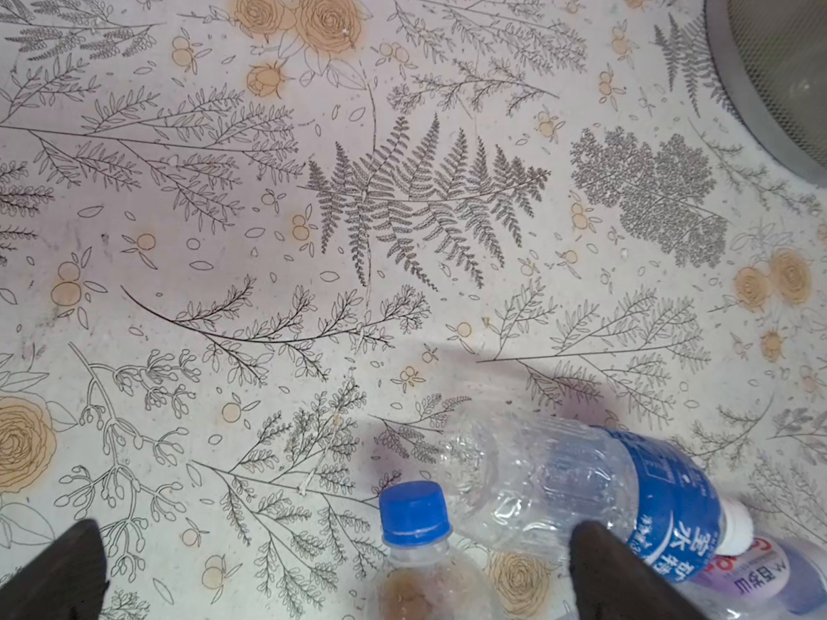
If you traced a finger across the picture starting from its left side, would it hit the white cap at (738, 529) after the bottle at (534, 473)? yes
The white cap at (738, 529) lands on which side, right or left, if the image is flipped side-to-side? left
